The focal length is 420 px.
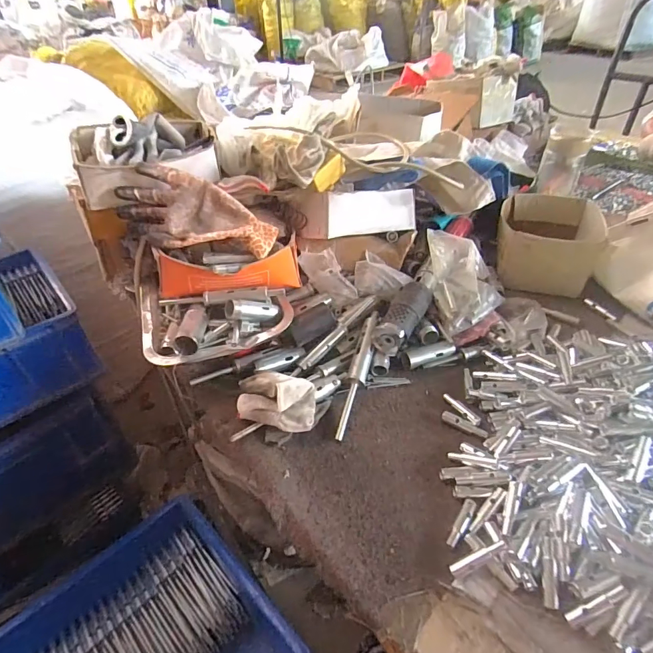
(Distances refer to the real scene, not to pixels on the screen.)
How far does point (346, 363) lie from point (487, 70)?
2.613 feet

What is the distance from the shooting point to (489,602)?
0.336 meters

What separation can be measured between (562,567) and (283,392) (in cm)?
28.5

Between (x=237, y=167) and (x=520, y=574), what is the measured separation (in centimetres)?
60.8

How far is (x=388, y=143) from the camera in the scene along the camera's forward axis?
2.106 ft

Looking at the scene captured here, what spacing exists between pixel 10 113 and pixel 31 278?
55.4cm

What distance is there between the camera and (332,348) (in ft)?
1.773

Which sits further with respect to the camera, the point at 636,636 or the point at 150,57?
the point at 150,57

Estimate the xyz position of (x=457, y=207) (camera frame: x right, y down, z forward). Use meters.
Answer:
(0.209, -0.191, 0.668)

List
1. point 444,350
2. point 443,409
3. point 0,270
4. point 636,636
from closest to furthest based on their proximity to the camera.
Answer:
1. point 636,636
2. point 443,409
3. point 444,350
4. point 0,270

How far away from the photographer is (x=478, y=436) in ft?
1.501

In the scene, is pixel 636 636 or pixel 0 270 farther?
pixel 0 270

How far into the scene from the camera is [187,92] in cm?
218.6

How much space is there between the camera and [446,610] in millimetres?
329

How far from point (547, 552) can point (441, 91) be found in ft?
3.118

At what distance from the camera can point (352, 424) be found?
1.554 ft

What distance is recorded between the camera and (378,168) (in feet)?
1.917

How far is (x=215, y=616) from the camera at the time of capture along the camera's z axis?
1.902 feet

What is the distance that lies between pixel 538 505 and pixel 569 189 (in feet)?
1.983

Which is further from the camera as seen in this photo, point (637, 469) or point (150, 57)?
point (150, 57)

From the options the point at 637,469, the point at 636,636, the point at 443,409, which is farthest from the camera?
the point at 443,409

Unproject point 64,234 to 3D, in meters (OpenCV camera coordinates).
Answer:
(-0.637, -0.224, 1.015)

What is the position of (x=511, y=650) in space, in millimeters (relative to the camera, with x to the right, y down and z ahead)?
(137, 239, 310)
